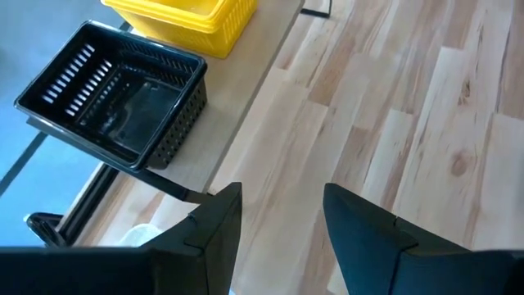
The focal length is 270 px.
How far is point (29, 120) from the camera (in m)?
0.273
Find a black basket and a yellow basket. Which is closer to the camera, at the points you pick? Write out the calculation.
Black basket: at (117, 93), depth ≈ 31.6 cm
Yellow basket: at (201, 24), depth ≈ 25.2 cm
Depths: 25.2 < 31.6
Answer: yellow basket
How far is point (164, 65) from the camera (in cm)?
27.9
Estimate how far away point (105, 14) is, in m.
2.001
